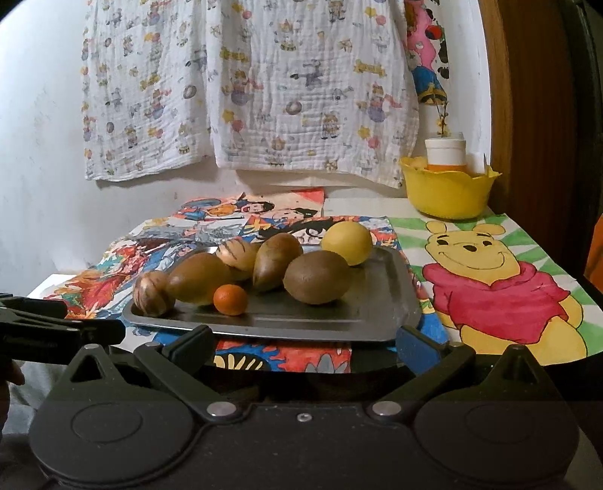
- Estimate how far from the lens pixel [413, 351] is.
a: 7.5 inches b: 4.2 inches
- b
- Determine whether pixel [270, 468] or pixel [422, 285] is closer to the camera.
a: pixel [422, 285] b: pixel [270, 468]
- b
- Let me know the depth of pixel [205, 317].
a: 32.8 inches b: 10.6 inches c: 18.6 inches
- b
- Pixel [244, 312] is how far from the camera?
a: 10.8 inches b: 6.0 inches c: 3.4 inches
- a
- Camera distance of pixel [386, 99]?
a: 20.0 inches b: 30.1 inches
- a
